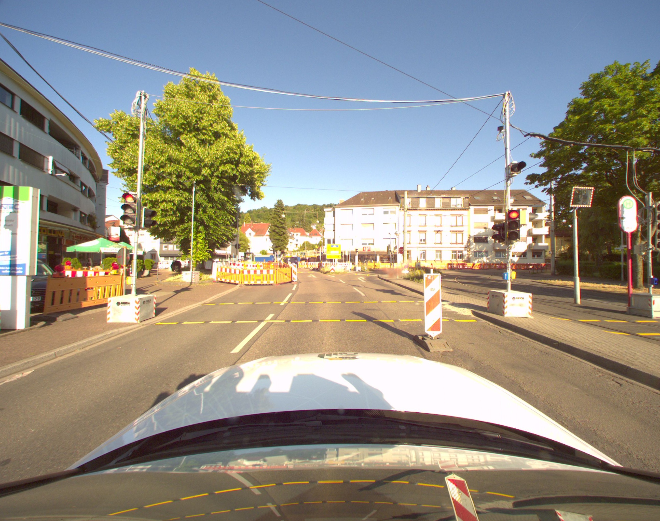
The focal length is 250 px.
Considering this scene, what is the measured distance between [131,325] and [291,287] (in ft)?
27.8

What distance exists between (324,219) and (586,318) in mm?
46318

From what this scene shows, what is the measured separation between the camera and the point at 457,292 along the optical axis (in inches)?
481

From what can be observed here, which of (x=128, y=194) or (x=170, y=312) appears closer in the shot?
(x=128, y=194)

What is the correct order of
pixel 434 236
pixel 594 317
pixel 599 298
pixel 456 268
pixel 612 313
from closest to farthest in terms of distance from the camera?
pixel 594 317 → pixel 612 313 → pixel 599 298 → pixel 456 268 → pixel 434 236

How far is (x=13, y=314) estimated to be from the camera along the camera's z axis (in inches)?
210

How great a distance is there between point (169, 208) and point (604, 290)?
2429 centimetres

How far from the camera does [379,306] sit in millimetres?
8020

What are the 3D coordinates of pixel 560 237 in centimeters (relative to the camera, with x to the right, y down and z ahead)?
(4915, -468, 5375)

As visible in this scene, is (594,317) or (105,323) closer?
(105,323)

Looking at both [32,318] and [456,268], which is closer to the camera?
[32,318]

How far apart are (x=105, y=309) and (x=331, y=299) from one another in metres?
7.28

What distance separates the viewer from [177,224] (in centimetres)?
1849

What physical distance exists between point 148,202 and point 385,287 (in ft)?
47.1

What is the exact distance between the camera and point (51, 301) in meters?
6.39

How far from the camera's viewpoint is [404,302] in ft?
28.9

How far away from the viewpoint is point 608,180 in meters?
14.7

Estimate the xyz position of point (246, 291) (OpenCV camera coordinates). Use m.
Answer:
(-4.45, 1.63, 12.41)

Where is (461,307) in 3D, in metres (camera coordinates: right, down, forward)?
(3.89, 1.46, 7.58)

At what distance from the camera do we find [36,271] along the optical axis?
5411 millimetres

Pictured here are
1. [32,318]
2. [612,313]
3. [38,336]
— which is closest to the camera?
[38,336]

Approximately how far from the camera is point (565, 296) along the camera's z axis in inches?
450

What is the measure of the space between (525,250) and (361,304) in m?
51.5
